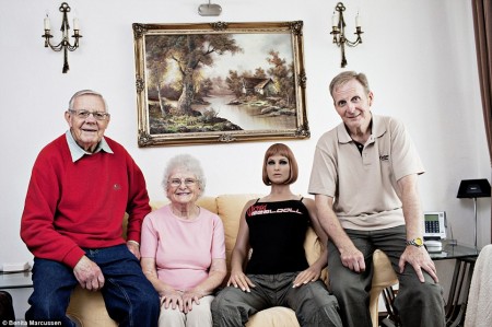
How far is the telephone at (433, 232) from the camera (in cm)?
354.7
